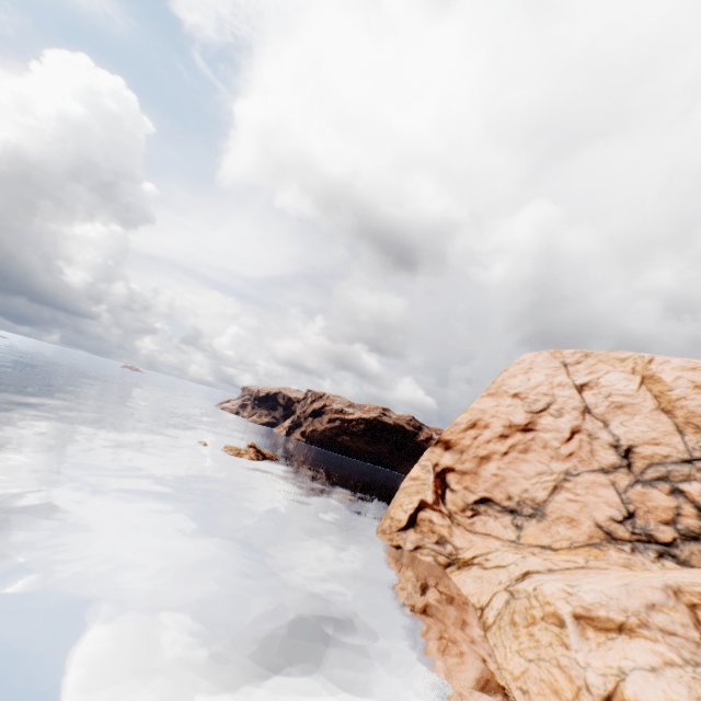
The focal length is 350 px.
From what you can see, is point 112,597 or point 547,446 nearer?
point 112,597

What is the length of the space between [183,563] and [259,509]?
42.5 feet

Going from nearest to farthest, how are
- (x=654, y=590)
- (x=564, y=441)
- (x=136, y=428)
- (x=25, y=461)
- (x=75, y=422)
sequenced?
(x=654, y=590)
(x=25, y=461)
(x=564, y=441)
(x=75, y=422)
(x=136, y=428)

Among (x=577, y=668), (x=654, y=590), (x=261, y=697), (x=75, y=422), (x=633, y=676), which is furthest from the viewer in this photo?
(x=75, y=422)

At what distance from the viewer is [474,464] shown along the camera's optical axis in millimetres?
42188

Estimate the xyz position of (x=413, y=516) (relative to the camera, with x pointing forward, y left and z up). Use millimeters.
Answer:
(34719, -6239, -16437)

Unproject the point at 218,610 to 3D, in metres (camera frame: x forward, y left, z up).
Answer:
(16.62, 6.26, -12.34)

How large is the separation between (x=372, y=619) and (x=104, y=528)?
16.8 meters

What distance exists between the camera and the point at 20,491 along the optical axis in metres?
22.9

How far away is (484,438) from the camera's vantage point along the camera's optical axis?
43969mm

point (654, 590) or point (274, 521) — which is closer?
point (654, 590)

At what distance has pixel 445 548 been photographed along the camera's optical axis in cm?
3241

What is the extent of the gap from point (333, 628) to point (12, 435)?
36.0 metres

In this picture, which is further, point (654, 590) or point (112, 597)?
point (654, 590)

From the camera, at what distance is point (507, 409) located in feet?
150

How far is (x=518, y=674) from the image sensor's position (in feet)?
56.2

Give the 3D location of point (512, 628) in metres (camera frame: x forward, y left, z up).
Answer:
(19.92, -9.18, -15.78)

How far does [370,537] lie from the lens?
33531 mm

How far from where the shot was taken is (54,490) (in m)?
24.4

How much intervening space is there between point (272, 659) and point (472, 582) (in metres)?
18.9

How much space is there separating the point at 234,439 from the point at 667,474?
212ft

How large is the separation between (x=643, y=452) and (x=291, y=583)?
3559 cm

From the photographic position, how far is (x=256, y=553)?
23547mm
